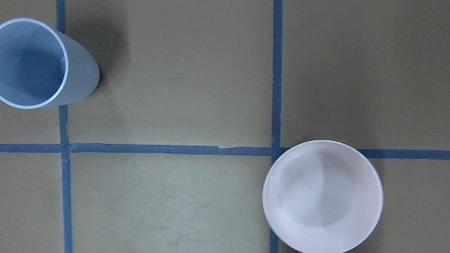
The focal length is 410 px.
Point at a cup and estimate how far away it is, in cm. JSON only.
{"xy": [36, 67], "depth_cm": 43.8}
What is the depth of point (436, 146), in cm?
45.2
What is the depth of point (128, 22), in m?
0.457
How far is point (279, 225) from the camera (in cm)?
44.4
